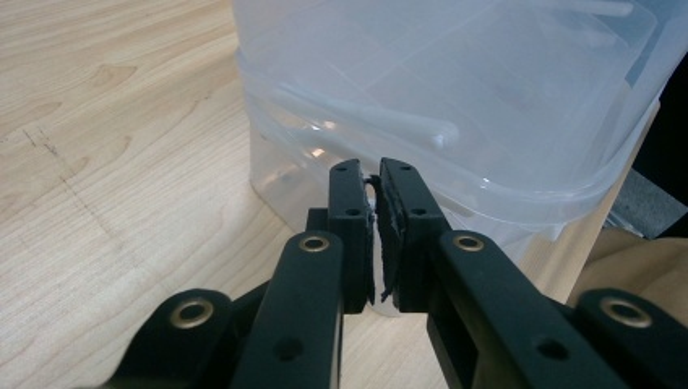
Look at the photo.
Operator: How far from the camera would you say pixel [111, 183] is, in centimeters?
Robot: ~26.1 centimeters.
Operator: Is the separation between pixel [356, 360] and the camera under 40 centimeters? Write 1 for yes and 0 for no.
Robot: 1
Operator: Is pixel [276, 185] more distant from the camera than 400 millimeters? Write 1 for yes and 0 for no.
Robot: 0
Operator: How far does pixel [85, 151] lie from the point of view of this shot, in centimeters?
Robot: ~26.8 centimeters.
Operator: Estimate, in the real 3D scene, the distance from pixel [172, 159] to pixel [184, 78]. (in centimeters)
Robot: ~8.8 centimeters.
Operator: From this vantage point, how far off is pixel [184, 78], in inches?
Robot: ~12.6 inches.
